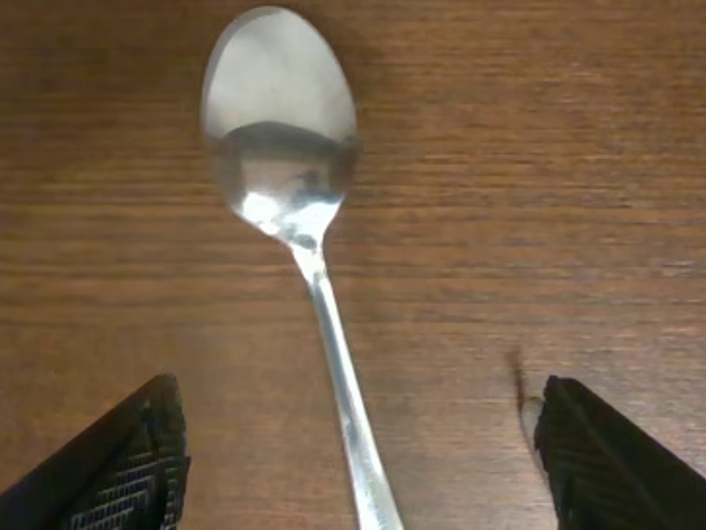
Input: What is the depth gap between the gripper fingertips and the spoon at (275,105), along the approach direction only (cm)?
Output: 8.9
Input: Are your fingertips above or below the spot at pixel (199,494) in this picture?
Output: above
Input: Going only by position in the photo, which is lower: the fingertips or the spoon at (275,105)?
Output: the fingertips
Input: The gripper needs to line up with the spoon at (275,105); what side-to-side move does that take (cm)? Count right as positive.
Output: -2.2
